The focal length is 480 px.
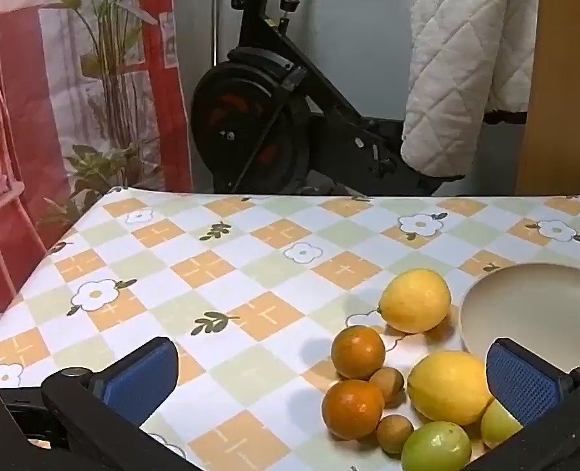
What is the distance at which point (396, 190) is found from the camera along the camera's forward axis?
49.92 inches

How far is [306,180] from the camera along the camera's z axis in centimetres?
147.8

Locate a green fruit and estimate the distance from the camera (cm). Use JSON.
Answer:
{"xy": [435, 448], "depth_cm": 26.8}

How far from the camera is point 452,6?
835 mm

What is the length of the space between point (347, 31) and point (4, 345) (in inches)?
53.40

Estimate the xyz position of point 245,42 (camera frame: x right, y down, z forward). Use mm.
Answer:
(-139, -565, 1341)

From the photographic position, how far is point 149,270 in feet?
1.73

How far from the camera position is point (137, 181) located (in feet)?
3.85

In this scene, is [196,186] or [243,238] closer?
[243,238]

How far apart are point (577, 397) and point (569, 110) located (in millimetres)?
764

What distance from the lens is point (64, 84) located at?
92.3 centimetres

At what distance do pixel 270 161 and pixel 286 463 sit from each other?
4.011ft

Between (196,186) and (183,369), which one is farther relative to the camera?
(196,186)

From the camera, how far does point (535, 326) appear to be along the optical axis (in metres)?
0.40

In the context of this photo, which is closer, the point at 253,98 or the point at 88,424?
the point at 88,424

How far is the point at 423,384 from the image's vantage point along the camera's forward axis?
319 mm

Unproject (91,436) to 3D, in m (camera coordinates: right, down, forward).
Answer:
(-0.034, 0.034, 0.072)

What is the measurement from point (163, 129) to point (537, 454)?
123.2cm
